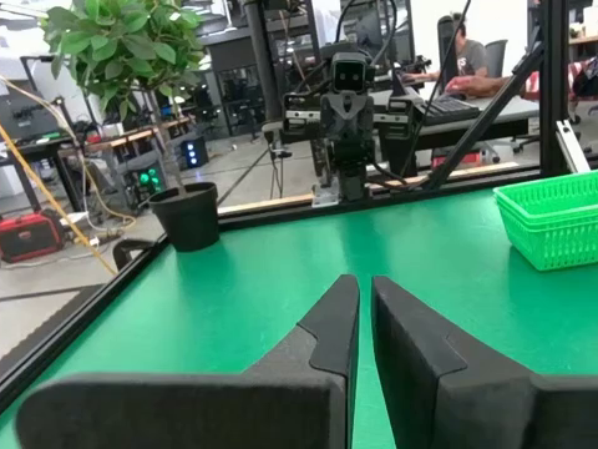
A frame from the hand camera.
Q: how far forward must the claw go to be level with the green basket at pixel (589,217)
A. 299 millimetres
B. 186 millimetres
C. 116 millimetres
D. 480 millimetres
A: A
Q: The green basket, relative to the gripper: left side or right side?
A. right
B. left
A: A
